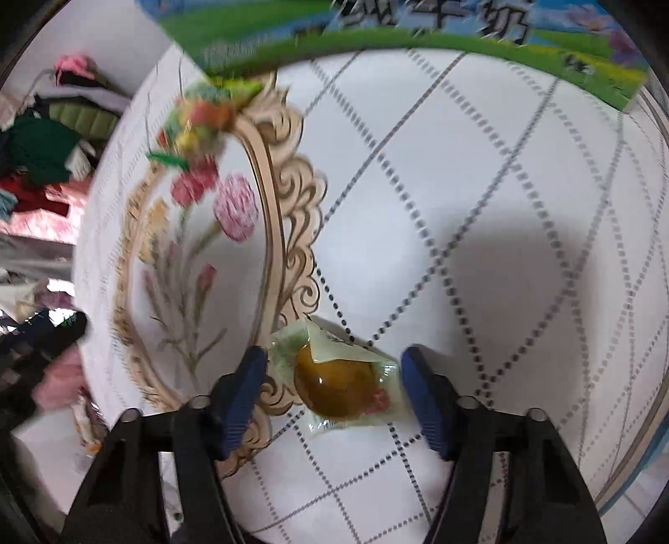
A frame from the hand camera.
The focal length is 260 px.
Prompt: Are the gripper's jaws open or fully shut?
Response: Open, around a small packet

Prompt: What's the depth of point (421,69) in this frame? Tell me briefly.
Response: 9.9cm or so.

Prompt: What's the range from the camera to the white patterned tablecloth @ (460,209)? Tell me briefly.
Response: About 9.6cm from the camera.

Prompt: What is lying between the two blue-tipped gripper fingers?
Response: A small clear-wrapped packet with something brownish-orange inside

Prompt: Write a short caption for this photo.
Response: A gripper reaches for a small wrapped item on a round table with a white, flower-decorated cover.

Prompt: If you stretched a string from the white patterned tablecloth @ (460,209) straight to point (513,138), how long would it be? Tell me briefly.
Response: It comes to 5.0cm.

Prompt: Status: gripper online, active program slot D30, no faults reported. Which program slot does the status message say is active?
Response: The active program slot is D30.

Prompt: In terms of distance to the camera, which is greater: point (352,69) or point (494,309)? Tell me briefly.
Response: Point (352,69) is further away.

